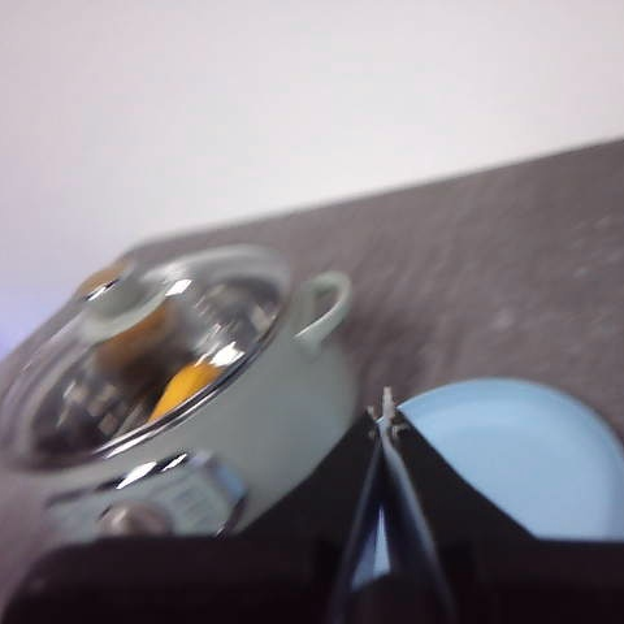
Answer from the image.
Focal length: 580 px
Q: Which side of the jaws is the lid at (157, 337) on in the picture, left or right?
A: left
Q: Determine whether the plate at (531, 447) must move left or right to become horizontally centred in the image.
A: left
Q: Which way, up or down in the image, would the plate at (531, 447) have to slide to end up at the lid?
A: up
